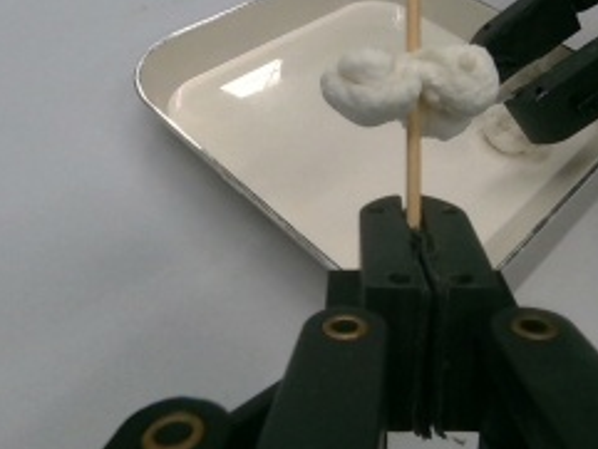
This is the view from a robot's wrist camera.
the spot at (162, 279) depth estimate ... 7 in
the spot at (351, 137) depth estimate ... 8 in
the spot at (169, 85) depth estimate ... 8 in
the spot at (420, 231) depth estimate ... 4 in
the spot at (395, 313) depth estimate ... 3 in
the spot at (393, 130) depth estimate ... 8 in
